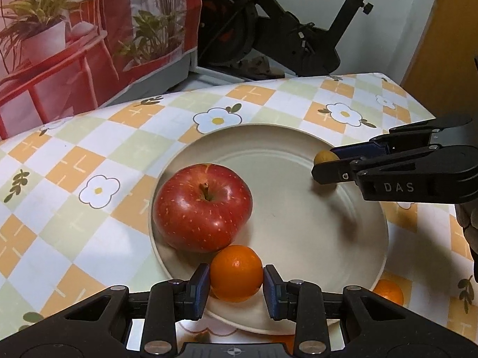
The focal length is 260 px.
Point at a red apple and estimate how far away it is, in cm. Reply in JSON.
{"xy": [202, 207], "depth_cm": 16.2}
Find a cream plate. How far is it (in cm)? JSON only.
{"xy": [310, 224], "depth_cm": 22.4}
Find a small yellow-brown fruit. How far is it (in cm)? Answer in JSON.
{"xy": [323, 156], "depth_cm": 22.7}
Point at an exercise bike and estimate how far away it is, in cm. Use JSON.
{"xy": [275, 42], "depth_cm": 101.2}
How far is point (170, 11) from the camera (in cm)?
78.3
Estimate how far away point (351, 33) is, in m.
1.005
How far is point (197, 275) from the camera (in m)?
0.132
